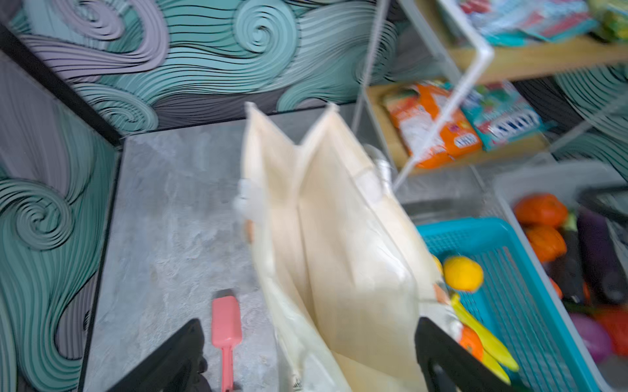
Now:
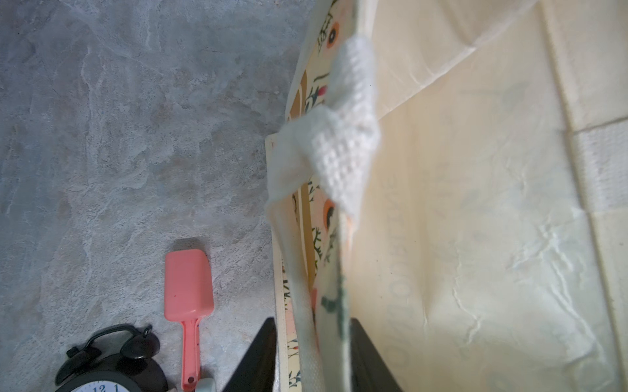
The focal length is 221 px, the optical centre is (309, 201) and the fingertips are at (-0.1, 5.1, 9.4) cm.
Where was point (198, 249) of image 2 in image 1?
[231, 296]
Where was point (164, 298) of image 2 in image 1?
[211, 331]
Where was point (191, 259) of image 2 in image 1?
[227, 303]
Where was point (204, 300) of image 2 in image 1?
[236, 331]
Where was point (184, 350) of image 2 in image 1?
[223, 368]
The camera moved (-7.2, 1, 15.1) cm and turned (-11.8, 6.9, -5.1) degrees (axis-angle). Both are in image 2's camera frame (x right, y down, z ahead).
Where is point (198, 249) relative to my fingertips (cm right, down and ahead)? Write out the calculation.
Same point in image 1: (231, 296)
Lens distortion: small
Corrected for the turn = (231, 296) rotated by (11.8, -6.9, 5.1) degrees = (199, 241)
Parallax in y = 241 - 249 = -8 px, too small to triangulate
Depth ~ 27.5 cm
Right of the camera ~ -13.9 cm
Down from the camera ~ 5.6 cm
Offset = (right, down, depth) - fingertips = (-13.9, 5.6, 27.5) - (-0.1, 5.1, 9.4) = (-13.8, 0.5, 18.1) cm
Between the fingers? no
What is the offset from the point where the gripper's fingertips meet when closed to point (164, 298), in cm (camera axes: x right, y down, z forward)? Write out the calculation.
Same point in image 1: (211, 331)
Lens distortion: small, but non-square pixels can throw off triangulation
Depth ~ 25.6 cm
Right of the camera ~ -16.9 cm
Down from the camera ~ 10.6 cm
Offset = (right, down, depth) - fingertips = (-16.9, 10.6, 25.6) - (-0.1, 5.1, 9.4) = (-16.8, 5.5, 16.2) cm
Between the fingers? no
